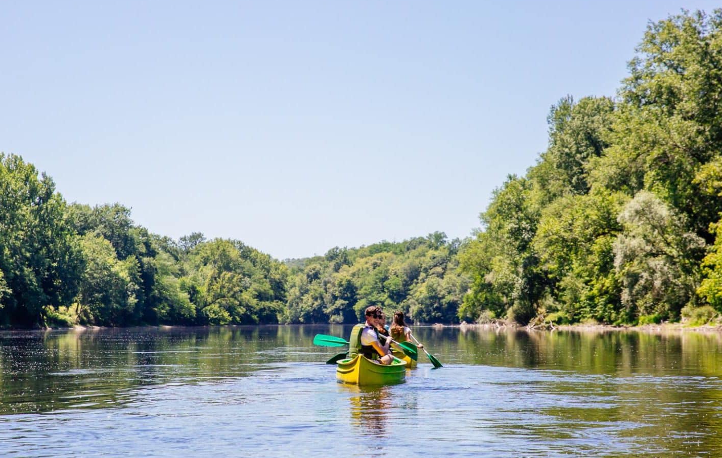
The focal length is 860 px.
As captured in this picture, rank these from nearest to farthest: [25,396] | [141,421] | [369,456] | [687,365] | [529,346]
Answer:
[369,456], [141,421], [25,396], [687,365], [529,346]

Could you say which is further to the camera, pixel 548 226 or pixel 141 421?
pixel 548 226

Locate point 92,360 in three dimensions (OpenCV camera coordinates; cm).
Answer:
(-1133, 555, 3637)

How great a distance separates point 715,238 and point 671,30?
15.6 meters

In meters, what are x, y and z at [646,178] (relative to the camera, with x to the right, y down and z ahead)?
(21.30, -3.76, 64.20)

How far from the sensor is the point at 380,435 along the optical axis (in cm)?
1513

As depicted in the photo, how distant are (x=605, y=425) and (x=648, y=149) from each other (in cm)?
4917

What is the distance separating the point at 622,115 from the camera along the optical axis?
66897 mm

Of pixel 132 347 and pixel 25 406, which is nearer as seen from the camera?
pixel 25 406

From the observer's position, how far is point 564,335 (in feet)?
214

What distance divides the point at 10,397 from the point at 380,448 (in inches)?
450

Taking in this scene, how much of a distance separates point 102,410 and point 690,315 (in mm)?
52197

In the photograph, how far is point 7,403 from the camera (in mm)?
20026

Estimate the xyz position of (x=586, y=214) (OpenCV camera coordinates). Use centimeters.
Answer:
(1941, -125, 7389)

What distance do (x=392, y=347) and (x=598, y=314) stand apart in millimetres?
53222

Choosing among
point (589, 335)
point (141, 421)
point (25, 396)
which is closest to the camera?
point (141, 421)

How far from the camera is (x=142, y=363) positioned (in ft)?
115

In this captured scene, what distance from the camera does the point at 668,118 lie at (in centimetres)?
6136

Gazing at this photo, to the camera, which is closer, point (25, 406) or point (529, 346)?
point (25, 406)

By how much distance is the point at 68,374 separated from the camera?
92.3 feet

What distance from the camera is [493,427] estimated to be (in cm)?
1593

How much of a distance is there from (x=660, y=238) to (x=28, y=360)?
4650cm

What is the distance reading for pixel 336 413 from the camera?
1805 cm
